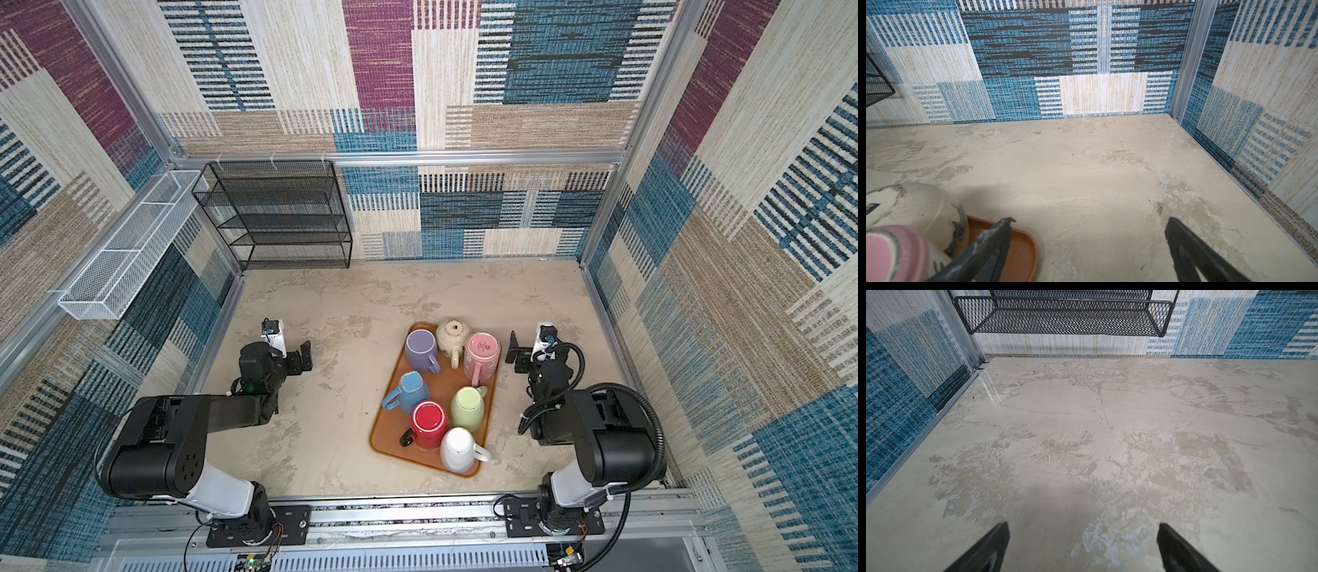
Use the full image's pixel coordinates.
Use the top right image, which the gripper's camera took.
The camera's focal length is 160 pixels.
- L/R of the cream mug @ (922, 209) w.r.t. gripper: left
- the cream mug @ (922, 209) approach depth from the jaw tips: 4.6 centimeters
